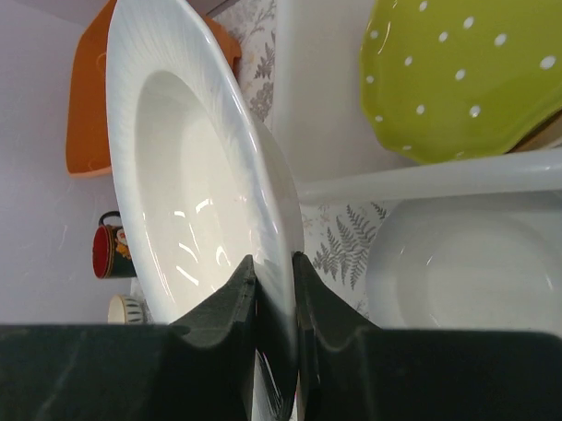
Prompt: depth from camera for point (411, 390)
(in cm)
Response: It's about 3.1cm away.

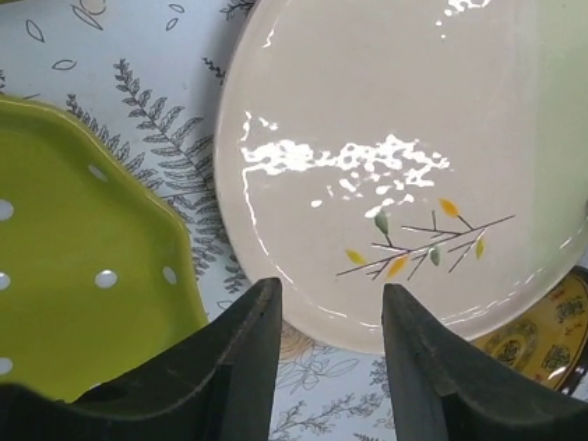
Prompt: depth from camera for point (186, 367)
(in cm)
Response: It's about 8.7cm away.

